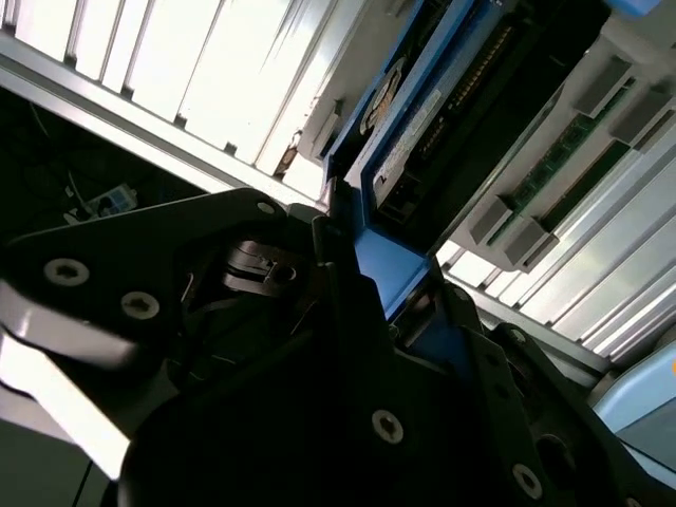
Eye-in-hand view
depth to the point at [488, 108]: 11.6 cm
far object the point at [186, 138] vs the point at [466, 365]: the point at [186, 138]
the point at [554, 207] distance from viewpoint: 31.6 cm
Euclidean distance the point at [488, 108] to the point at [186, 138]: 24.8 cm
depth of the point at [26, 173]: 119.1 cm
